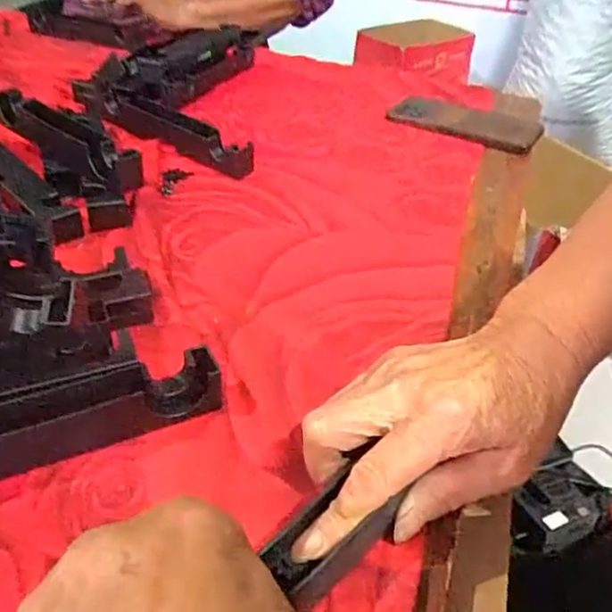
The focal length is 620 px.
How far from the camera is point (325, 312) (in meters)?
0.408

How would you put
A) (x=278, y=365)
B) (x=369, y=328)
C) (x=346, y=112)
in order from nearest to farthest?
1. (x=278, y=365)
2. (x=369, y=328)
3. (x=346, y=112)

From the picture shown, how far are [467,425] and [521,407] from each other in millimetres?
31

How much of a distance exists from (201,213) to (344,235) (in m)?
0.121

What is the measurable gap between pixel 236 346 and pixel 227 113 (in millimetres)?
387

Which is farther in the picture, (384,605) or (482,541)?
(482,541)

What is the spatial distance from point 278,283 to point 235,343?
0.249 feet

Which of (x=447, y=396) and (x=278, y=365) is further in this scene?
(x=278, y=365)

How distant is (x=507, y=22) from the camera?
184.5 centimetres

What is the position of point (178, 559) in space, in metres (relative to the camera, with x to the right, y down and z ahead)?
(-0.032, 0.063, 0.152)

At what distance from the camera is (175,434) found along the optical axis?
1.079 ft

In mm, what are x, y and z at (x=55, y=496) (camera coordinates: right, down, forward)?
(-120, 92, 296)

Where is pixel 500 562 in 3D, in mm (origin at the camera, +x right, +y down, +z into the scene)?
(93, 123, 295)

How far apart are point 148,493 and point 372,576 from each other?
113 mm

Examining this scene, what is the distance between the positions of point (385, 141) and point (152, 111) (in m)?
0.238

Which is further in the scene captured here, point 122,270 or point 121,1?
point 121,1

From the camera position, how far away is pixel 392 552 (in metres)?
0.278

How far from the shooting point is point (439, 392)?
27.3 centimetres

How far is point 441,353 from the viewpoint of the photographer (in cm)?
30.2

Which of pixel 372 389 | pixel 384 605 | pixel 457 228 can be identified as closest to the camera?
pixel 384 605

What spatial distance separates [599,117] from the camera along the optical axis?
5.481 feet

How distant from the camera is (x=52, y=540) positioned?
0.910 feet

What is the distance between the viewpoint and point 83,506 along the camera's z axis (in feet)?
0.958
